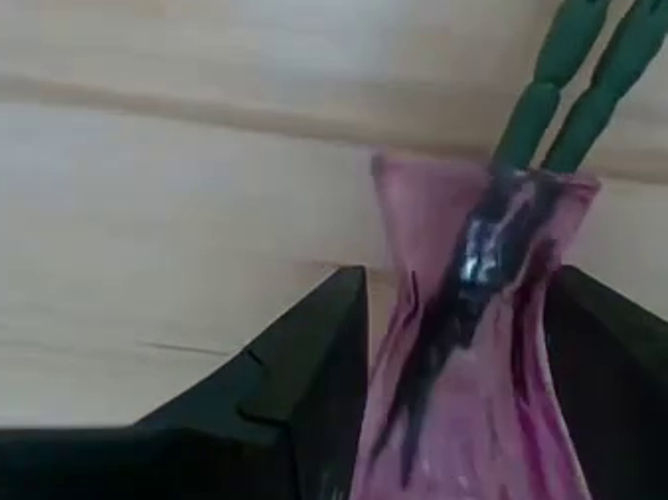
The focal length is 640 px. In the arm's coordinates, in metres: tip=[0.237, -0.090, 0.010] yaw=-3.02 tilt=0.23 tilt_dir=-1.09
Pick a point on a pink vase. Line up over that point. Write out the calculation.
Pink vase: pixel (471, 352)
Where the gripper would land: (459, 287)
Offset right in the picture ≈ 0.002 m
Offset up in the picture ≈ -0.012 m
Picture right, in the arm's axes = (cos(yaw), sin(yaw)) = (cos(-3.02), sin(-3.02)) = (-0.993, -0.121)
Picture up, in the arm's axes = (-sin(yaw), cos(yaw)) = (0.121, -0.993)
Move = offset right × picture right + offset up × picture up = 0.002 × (-0.993, -0.121) + (-0.012) × (0.121, -0.993) = (-0.003, 0.012) m
Target = tip + move = (0.237, -0.090) + (-0.003, 0.012) = (0.234, -0.078) m
Length of the move = √((-0.003)² + 0.012²) = 0.012 m
Lined up to begin with (within 0.02 m)? 0.012 < 0.02, so yes
